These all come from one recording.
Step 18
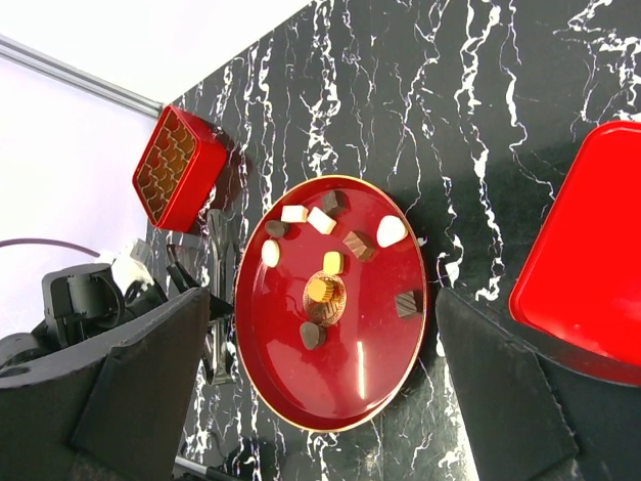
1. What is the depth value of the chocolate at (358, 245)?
About 45.9 cm
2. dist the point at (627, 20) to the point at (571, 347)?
About 38.3 cm
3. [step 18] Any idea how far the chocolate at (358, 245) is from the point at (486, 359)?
About 35.6 cm
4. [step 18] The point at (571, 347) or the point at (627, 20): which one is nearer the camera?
The point at (571, 347)
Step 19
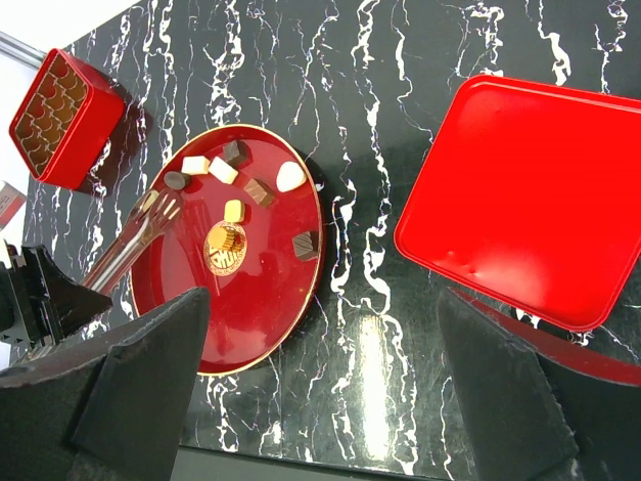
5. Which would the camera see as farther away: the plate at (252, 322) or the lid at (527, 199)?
The plate
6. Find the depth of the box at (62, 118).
About 69.2 cm
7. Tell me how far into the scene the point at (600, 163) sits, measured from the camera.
About 32.0 cm
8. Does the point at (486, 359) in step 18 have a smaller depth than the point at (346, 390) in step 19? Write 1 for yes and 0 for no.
1
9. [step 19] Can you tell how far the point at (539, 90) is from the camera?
About 35.1 cm
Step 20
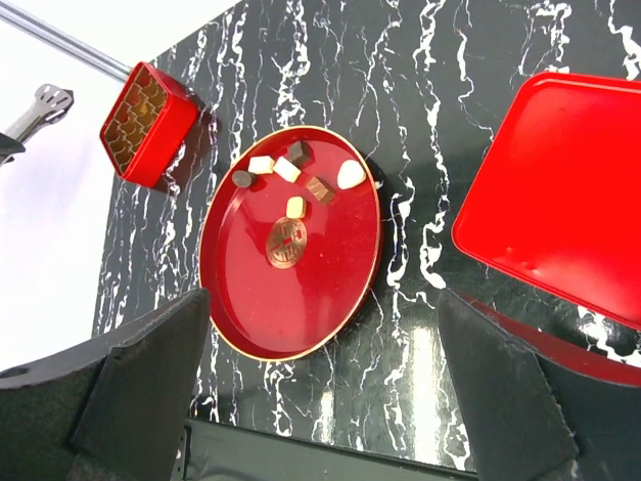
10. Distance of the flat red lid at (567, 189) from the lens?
About 34.5 cm
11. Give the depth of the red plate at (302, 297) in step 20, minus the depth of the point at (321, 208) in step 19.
7.3 cm
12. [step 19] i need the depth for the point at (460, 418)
About 34.2 cm
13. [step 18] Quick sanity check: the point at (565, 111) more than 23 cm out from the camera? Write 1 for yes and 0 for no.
1
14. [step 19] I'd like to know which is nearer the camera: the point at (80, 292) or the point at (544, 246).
The point at (544, 246)
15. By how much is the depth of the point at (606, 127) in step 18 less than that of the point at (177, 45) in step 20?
50.3 cm
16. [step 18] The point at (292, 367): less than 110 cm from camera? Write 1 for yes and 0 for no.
1
